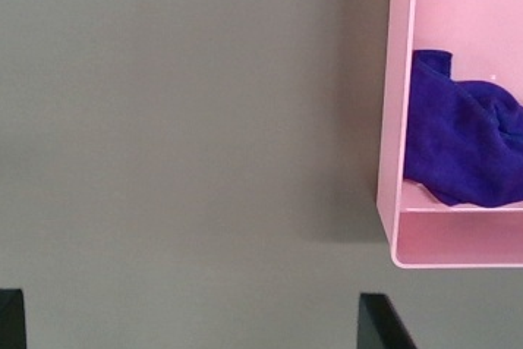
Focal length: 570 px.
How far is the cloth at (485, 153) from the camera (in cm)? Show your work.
True size ≈ 12.8 cm
Endpoints: (482, 205), (491, 84)
Size in pixels = √((491 − 482)² + (205 − 84)²) = 121 px
Depth = focal length × true size / size in pixels = 570 × 12.8 / 121 = 60.3 cm
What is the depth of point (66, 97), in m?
0.596
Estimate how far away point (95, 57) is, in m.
0.585
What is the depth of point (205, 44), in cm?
58.2
